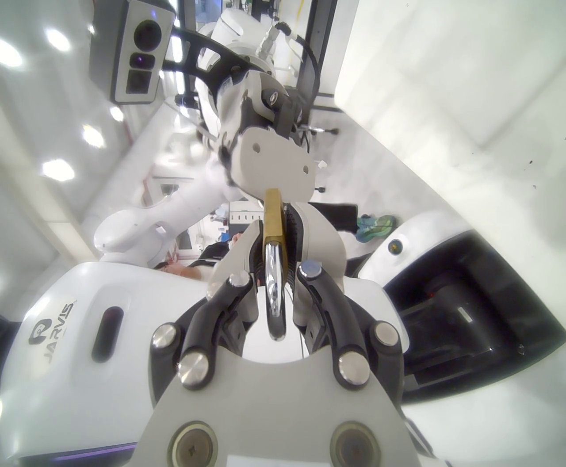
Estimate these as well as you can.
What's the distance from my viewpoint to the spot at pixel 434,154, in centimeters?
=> 26 cm.
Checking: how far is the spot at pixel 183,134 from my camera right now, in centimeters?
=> It's about 412 cm away.
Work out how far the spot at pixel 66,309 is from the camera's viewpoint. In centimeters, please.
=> Estimated at 24 cm.
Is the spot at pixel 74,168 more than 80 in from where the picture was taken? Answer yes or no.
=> yes
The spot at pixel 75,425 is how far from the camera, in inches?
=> It's about 7 in away.
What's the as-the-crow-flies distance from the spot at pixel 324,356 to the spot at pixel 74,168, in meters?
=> ~4.65 m
